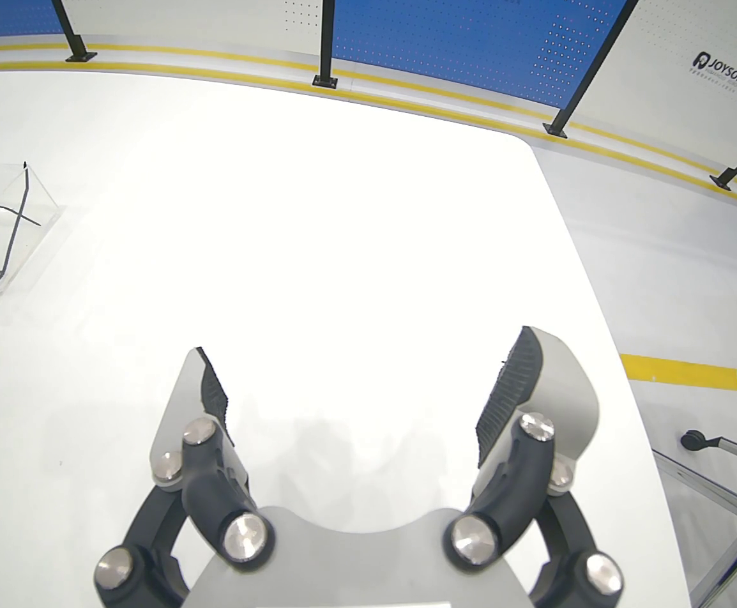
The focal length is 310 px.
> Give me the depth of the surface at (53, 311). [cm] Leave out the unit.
21.9
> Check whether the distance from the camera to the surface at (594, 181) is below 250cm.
yep
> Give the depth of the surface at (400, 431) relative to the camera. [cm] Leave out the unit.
19.9
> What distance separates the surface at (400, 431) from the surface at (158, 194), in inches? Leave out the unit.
12.1
